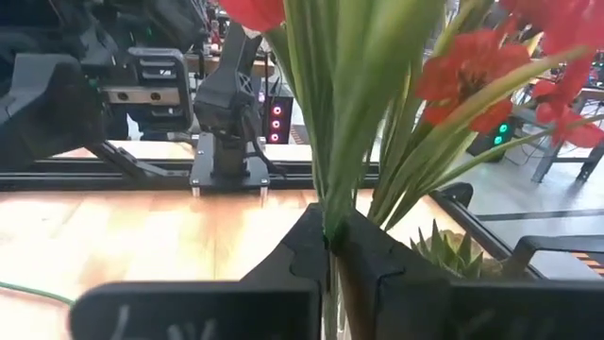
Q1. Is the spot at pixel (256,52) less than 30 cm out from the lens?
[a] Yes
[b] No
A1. [b]

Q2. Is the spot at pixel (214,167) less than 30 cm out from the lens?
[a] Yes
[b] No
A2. [b]

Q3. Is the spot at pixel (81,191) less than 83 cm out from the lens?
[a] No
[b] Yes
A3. [b]

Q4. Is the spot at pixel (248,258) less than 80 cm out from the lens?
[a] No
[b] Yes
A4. [b]

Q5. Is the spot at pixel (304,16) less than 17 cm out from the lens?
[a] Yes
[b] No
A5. [a]

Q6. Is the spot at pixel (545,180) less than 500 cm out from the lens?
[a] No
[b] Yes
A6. [b]

